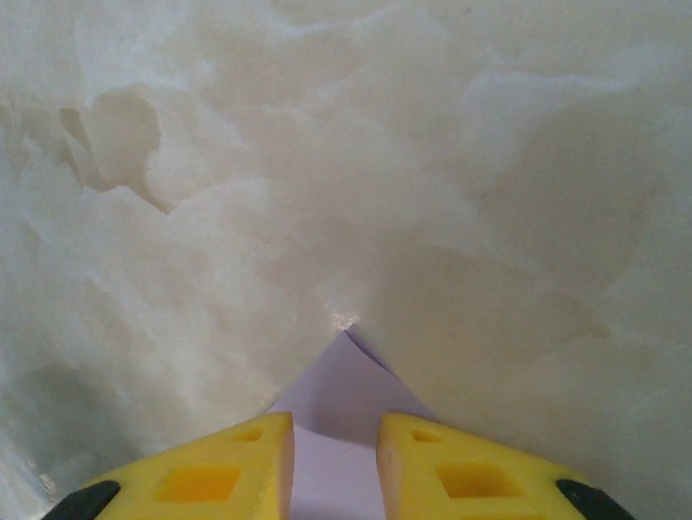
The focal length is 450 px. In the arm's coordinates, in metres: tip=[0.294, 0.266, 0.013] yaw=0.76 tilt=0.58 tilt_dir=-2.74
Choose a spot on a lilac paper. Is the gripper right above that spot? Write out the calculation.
Lilac paper: at (340, 397)
Where the gripper would land: (351, 425)
Error right in the image ≈ -0.002 m
Error up in the image ≈ 0.006 m
Image right, in the arm's axes = (cos(yaw), sin(yaw)) = (cos(0.76), sin(0.76)) = (0.725, 0.689)
Image up, in the arm's axes = (-sin(yaw), cos(yaw)) = (-0.689, 0.725)
Move = error right * image right + error up * image up = -0.002 * (0.725, 0.689) + 0.006 * (-0.689, 0.725) = (-0.006, 0.003) m
Goal = tip + move = (0.294, 0.266) + (-0.006, 0.003) = (0.288, 0.269) m
Length of the move = sqrt((-0.006)^2 + 0.003^2) = 0.007 m
Lined up (within 0.02 m)? 0.007 < 0.02, so yes
